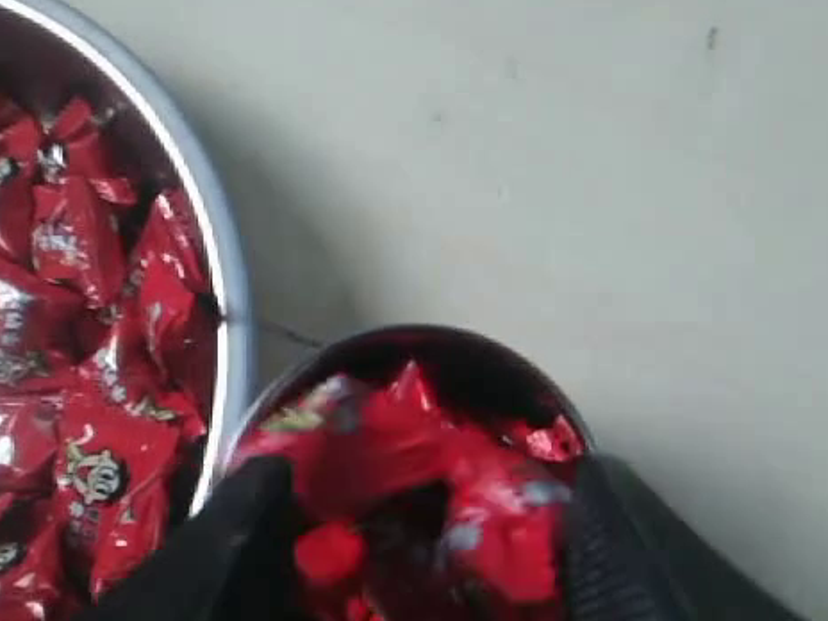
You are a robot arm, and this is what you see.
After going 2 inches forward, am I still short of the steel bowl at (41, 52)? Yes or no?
Yes
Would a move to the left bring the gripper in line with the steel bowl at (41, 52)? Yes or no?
Yes
